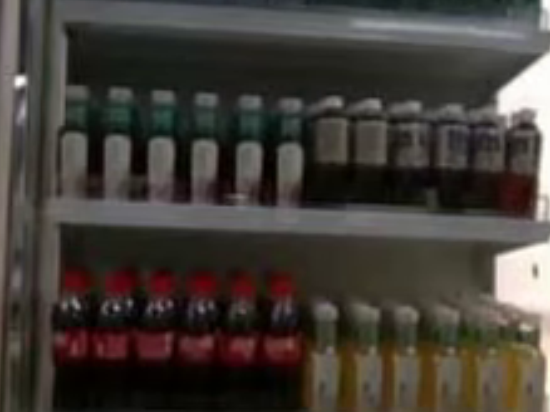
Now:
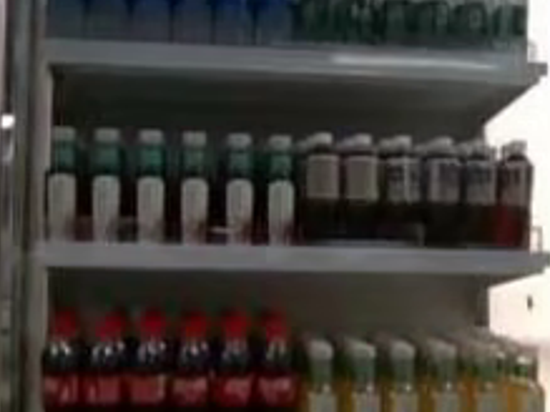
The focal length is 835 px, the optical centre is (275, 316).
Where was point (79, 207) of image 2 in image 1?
[90, 165]
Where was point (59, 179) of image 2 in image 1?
[71, 137]
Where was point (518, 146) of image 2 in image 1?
[528, 115]
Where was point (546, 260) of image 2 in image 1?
out of view
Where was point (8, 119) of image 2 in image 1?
[21, 78]
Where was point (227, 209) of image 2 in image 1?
[236, 171]
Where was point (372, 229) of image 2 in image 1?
[381, 194]
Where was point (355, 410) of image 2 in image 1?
[357, 372]
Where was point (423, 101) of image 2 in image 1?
[434, 67]
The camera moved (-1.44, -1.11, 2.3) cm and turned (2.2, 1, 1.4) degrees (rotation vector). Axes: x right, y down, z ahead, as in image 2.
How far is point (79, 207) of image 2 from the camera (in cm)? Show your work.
Same point in image 1: (90, 165)
Lens distortion: small
Without the rotation = (90, 165) rotated by (-2.2, -1, -1.4) degrees = (73, 202)
Shift in x = 73 - 79 = -6 px, too small to triangulate
Depth ≈ 137.9 cm
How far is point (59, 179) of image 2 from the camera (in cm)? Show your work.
Same point in image 1: (71, 137)
Lens distortion: small
Without the rotation = (71, 137) rotated by (-2.2, -1, -1.4) degrees = (53, 175)
Shift in x = 53 - 59 = -6 px, too small to triangulate
Depth ≈ 134.7 cm
